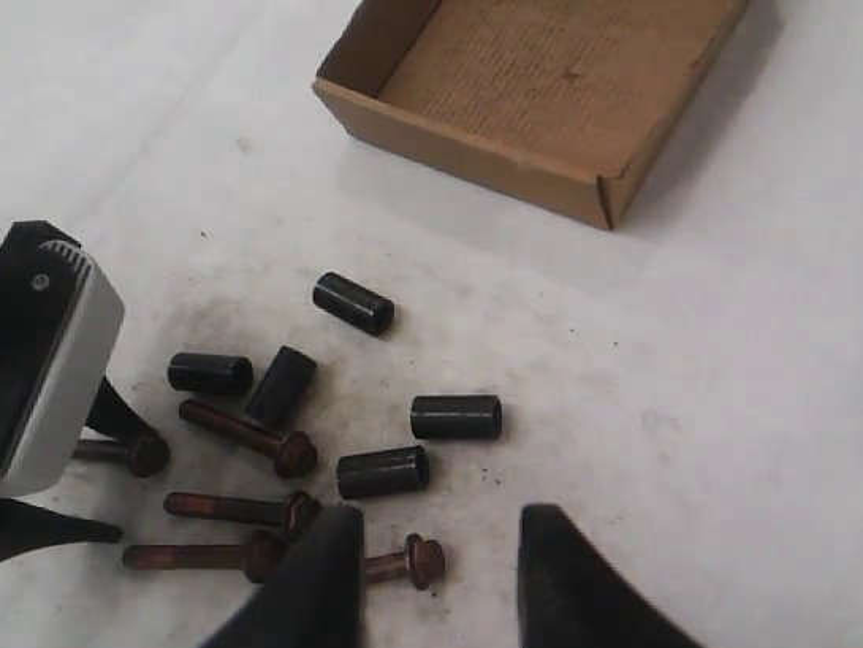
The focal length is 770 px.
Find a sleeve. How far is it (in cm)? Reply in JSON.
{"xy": [380, 472], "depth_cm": 30.0}
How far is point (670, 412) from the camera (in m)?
0.290
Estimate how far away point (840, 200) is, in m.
0.302
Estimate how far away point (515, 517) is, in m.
0.292
